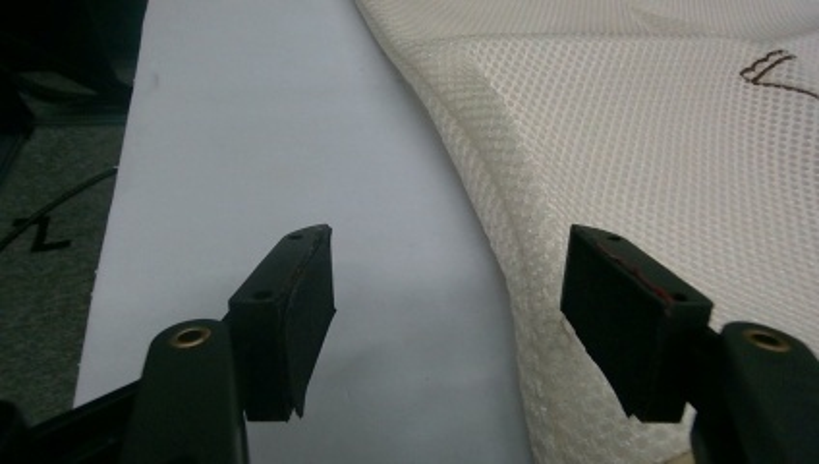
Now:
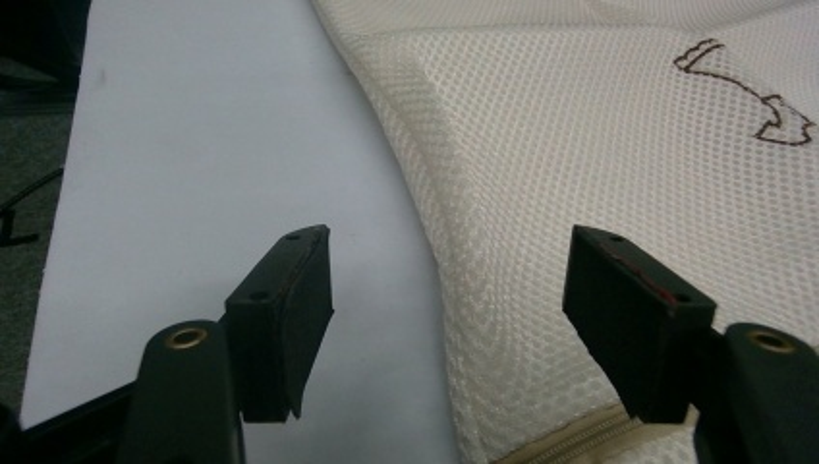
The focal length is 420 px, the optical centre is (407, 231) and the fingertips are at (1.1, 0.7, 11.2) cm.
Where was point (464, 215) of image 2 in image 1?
[539, 226]
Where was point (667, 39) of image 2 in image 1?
[733, 50]
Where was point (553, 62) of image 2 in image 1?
[615, 72]
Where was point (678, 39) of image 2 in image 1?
[745, 50]
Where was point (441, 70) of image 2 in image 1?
[501, 77]
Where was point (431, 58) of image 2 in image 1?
[491, 65]
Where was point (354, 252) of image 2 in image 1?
[412, 262]
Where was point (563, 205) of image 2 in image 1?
[632, 220]
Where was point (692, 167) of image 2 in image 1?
[767, 183]
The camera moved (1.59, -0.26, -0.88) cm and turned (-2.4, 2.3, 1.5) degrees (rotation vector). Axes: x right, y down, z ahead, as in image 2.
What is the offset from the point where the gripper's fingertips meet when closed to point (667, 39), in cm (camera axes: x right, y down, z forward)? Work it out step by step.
In image 1: (733, 50)
Lens distortion: small
Corrected for the turn = (733, 50) rotated by (2.4, -2.3, -1.5) degrees = (708, 26)
Parallax in x = 708 - 667 = 41 px
Pixels from centre = 708 - 407 = 301 px
Depth = (focal length * move right - pixels from centre * move ahead) / parallax = (420 * 1.59 - 301 * (-0.88)) / 41 = (667.8 - (-264.88)) / 41 = 932.68 / 41 = 22.7 cm
Right of the camera ~ 14.2 cm
Down from the camera ~ -10.5 cm
From the fingertips = (right, down, depth) - fingertips = (14.2, -10.5, 22.7) - (1.1, 0.7, 11.2) = (13.1, -11.2, 11.5) cm
Is that point where the fingertips would close? no
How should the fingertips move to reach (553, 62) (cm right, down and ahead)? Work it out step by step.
In image 1: (615, 72)
Lens distortion: small
Corrected for the turn = (615, 72) rotated by (2.4, -2.3, -1.5) degrees = (593, 50)
Parallax in x = 593 - 553 = 40 px
Pixels from centre = 593 - 407 = 186 px
Depth = (focal length * move right - pixels from centre * move ahead) / parallax = (420 * 1.59 - 186 * (-0.88)) / 40 = (667.8 - (-163.68)) / 40 = 831.48 / 40 = 20.8 cm
Right of the camera = (x - centre x) * depth / focal length = (553 - 407) * 20.8 / 420 = 7.2 cm
Down from the camera = (y - centre y) * depth / focal length = (62 - 231) * 20.8 / 420 = -8.4 cm
From the fingertips = (right, down, depth) - fingertips = (7.2, -8.4, 20.8) - (1.1, 0.7, 11.2) = (6.1, -9.1, 9.6) cm
Is that point where the fingertips would close? no
